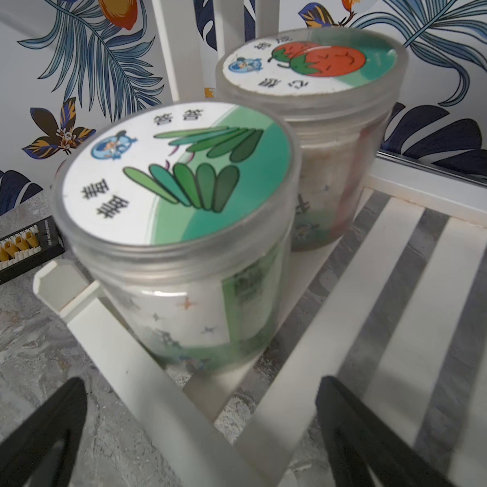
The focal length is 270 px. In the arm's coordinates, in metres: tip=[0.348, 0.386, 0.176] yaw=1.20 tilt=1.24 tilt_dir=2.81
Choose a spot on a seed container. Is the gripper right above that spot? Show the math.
Seed container: at (177, 236)
Spot straight below the gripper: (213, 414)
Error right in the picture ≈ -0.001 m
Error up in the picture ≈ 0.019 m
Picture right, in the arm's axes = (cos(yaw), sin(yaw)) = (cos(1.20), sin(1.20)) = (0.362, 0.932)
Picture up, in the arm's axes = (-sin(yaw), cos(yaw)) = (-0.932, 0.362)
Move = error right × picture right + error up × picture up = -0.001 × (0.362, 0.932) + 0.019 × (-0.932, 0.362) = (-0.018, 0.006) m
Goal = tip + move = (0.348, 0.386) + (-0.018, 0.006) = (0.330, 0.392) m
Length of the move = √((-0.018)² + 0.006²) = 0.019 m
Lined up (within 0.02 m)? 0.019 < 0.02, so yes
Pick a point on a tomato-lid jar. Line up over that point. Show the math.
Tomato-lid jar: at (312, 72)
Spot straight below the gripper: (213, 414)
Error right in the picture ≈ 0.054 m
Error up in the picture ≈ 0.098 m
Picture right, in the arm's axes = (cos(yaw), sin(yaw)) = (cos(1.20), sin(1.20)) = (0.362, 0.932)
Picture up, in the arm's axes = (-sin(yaw), cos(yaw)) = (-0.932, 0.362)
Move = error right × picture right + error up × picture up = 0.054 × (0.362, 0.932) + 0.098 × (-0.932, 0.362) = (-0.072, 0.086) m
Goal = tip + move = (0.348, 0.386) + (-0.072, 0.086) = (0.276, 0.472) m
Length of the move = √((-0.072)² + 0.086²) = 0.112 m
Lined up to begin with (within 0.02 m)? 0.112 ≥ 0.02, so no
